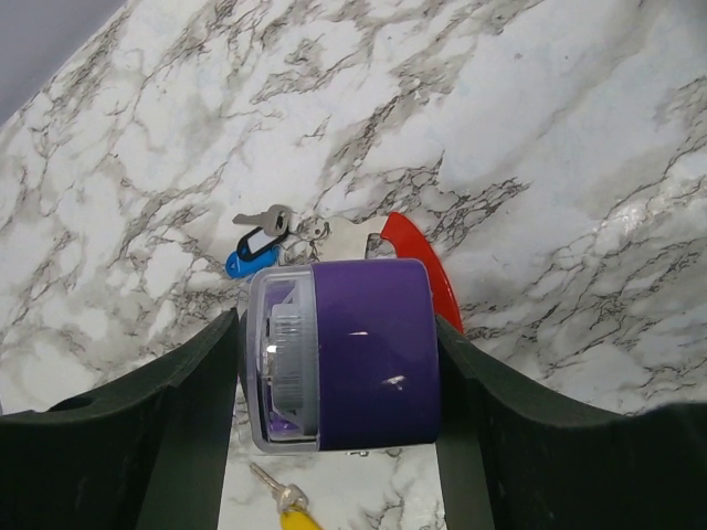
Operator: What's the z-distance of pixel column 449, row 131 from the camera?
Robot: 281 mm
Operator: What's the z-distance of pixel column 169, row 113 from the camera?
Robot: 377 mm
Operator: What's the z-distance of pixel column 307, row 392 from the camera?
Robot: 113 mm
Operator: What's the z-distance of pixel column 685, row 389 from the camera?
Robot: 227 mm
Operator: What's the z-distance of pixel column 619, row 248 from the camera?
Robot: 241 mm
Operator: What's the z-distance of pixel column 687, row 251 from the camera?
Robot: 229 mm
